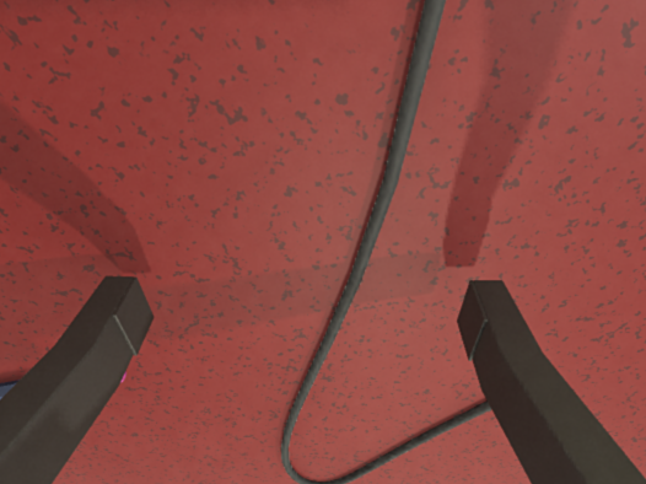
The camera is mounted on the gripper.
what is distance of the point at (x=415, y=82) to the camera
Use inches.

Estimated at 3.9 in.

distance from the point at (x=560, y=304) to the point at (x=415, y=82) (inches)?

roughly 4.5 in

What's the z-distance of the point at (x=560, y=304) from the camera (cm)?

About 15.9 cm from the camera.

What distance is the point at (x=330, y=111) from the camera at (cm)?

Close to 10.9 cm.

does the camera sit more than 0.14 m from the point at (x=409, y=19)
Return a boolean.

false

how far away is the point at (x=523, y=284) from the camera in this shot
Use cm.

15.2 cm.

